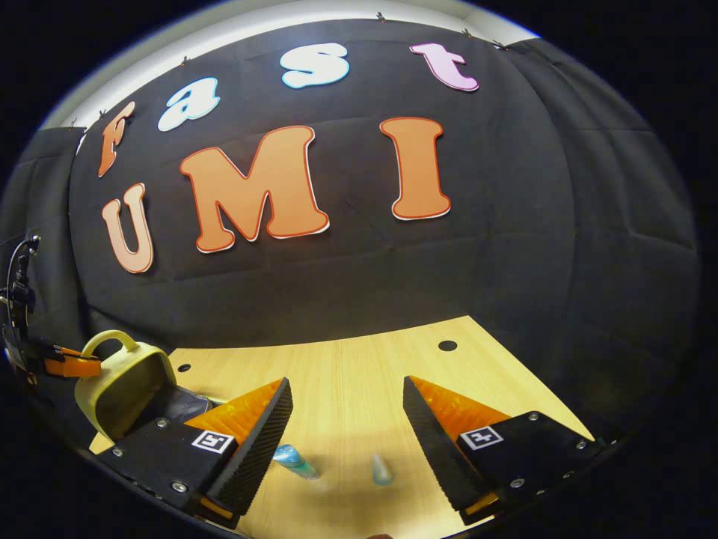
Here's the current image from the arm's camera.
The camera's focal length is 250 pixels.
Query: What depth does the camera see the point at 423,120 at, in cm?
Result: 48.3 centimetres
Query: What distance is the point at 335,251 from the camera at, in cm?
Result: 60.2 centimetres
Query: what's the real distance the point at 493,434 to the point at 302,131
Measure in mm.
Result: 622 millimetres
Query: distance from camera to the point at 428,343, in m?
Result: 0.637 metres
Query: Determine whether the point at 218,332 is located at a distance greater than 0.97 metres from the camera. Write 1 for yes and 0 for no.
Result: 0
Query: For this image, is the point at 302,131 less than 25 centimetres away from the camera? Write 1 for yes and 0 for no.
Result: 0
